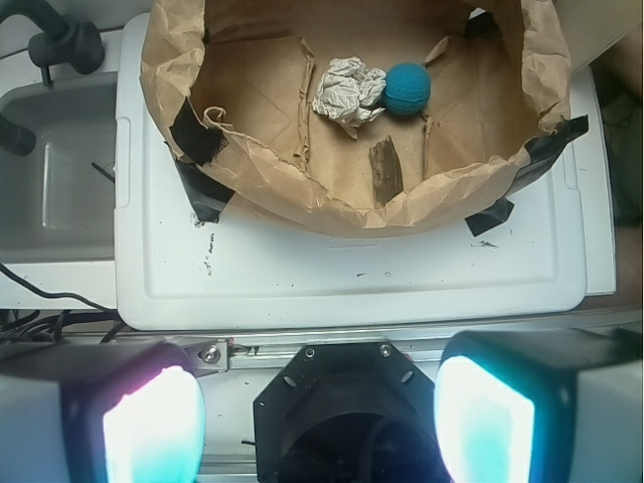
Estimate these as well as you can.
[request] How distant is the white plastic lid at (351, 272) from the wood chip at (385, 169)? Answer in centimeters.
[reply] 8.9
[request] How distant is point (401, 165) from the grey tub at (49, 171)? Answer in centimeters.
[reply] 36.9
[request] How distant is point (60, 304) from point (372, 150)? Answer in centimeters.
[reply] 31.1
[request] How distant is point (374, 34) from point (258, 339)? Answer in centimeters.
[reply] 28.5
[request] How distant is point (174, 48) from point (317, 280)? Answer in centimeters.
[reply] 19.1
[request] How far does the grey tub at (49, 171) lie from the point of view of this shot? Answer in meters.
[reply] 0.345
